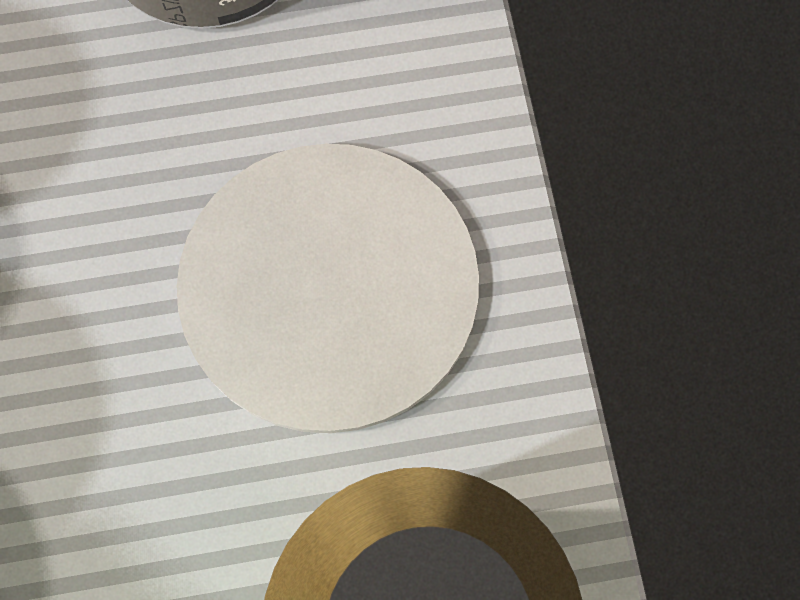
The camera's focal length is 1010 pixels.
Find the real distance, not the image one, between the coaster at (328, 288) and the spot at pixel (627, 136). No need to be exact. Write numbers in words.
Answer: ninety-four centimetres
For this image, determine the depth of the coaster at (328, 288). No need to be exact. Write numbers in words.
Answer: twenty-nine centimetres
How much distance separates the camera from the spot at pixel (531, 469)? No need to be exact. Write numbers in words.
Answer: twenty-seven centimetres
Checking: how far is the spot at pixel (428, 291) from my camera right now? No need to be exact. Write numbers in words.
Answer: twenty-nine centimetres
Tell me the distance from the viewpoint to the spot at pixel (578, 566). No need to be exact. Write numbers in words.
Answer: twenty-seven centimetres
